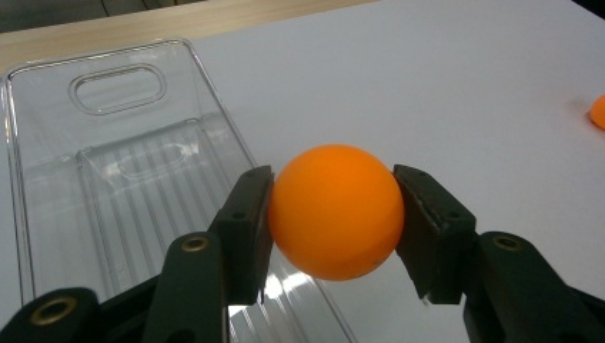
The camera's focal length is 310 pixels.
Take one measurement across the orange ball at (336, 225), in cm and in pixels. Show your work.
Real size ≈ 3.5 cm
Opposite edges: (336, 145), (336, 279)
Size in the image = 279 - 145 = 134 px
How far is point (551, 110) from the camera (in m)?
0.323
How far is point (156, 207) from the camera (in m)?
0.211
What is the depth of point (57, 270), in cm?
18.2
